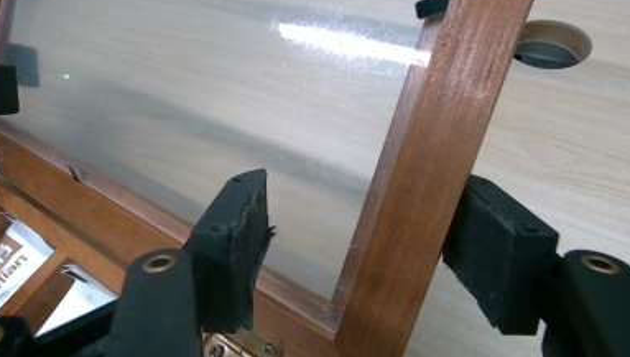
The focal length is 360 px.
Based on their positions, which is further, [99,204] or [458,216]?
[99,204]

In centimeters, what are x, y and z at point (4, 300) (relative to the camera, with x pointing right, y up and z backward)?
(-12.9, -5.0, -15.2)

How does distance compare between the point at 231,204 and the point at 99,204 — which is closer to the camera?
the point at 231,204

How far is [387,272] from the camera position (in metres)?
0.080

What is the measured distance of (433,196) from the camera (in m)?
0.079

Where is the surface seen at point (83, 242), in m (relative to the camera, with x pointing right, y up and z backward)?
(-0.092, -0.025, -0.144)

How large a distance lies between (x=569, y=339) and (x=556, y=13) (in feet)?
0.840

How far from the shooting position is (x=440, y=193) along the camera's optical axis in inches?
3.11

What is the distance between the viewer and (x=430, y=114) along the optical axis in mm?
80

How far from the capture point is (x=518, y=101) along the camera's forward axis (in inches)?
7.99

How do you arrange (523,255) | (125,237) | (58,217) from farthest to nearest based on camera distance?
(58,217)
(125,237)
(523,255)

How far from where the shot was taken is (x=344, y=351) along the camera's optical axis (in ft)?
0.264

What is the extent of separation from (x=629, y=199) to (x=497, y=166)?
5.7 cm

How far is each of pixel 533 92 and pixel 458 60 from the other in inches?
6.29

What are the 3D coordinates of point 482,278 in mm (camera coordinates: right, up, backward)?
(35, -21, -74)

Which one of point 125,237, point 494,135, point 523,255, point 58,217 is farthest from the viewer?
point 494,135

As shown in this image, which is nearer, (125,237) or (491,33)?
(491,33)

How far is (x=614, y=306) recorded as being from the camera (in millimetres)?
53

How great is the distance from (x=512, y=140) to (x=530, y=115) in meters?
0.021

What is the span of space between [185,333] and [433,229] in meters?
0.054

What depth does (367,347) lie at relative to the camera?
0.259 feet

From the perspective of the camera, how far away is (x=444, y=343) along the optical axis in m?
0.144

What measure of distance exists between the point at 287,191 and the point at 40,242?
11.2cm
